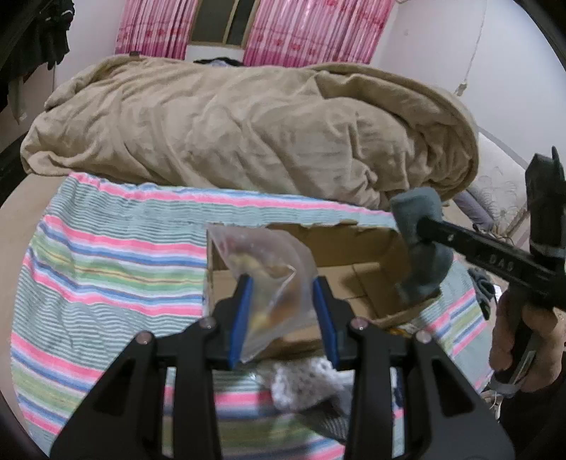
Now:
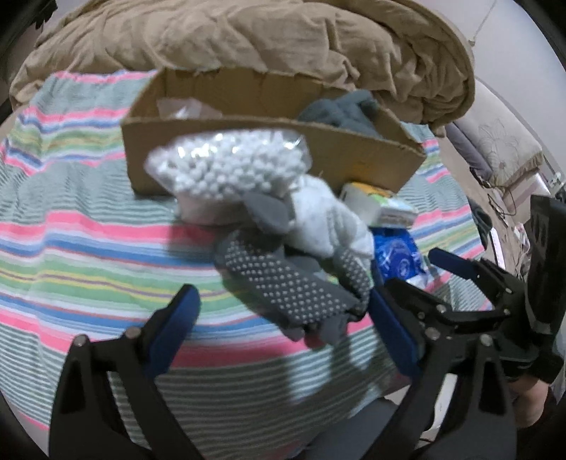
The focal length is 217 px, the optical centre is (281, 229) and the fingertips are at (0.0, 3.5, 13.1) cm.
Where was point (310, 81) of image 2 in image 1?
[348, 227]
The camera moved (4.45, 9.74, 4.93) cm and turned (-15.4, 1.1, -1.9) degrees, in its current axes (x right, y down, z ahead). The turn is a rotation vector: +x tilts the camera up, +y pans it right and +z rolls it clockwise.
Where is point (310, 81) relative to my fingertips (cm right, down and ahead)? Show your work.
In image 1: (348, 227)
Lens distortion: too large to triangulate
Depth by eye ≈ 19.9 cm
Right of the camera ≈ 3.2 cm
Down from the camera ≈ -16.5 cm
Offset = (right, down, depth) - fingertips = (3.2, -16.5, 19.9) - (0.0, 3.5, 13.1) = (3.2, -20.0, 6.8) cm
Between the fingers? no
